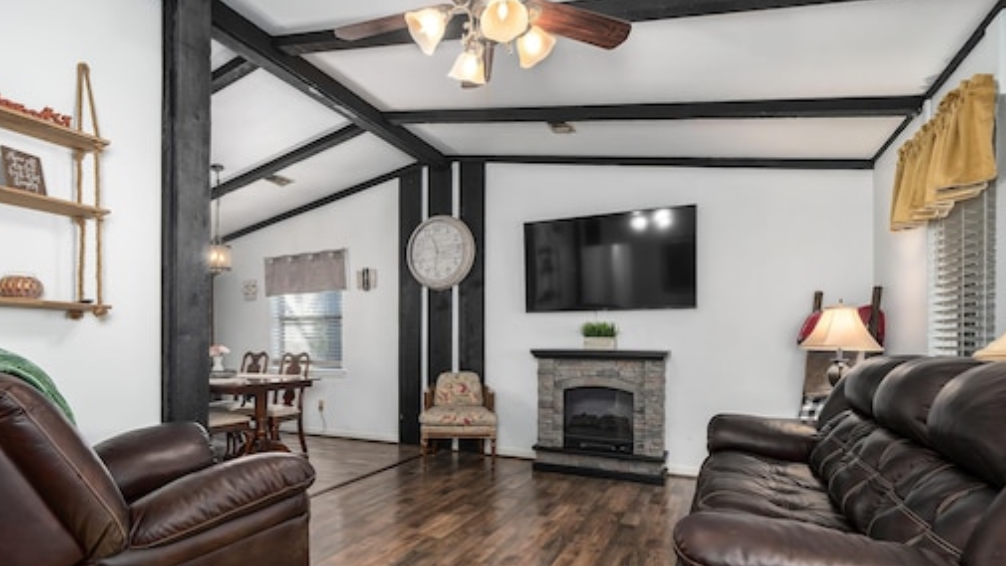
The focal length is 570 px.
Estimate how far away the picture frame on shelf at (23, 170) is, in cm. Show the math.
Edges: (1, 146), (46, 195)
True size ≈ 25.8 cm
Apparent size = √((46 − 1)² + (195 − 146)²) = 67 px
Distance from the camera = focal length × true size ÷ apparent size = 570 × 25.8 ÷ 67 = 219.5 cm
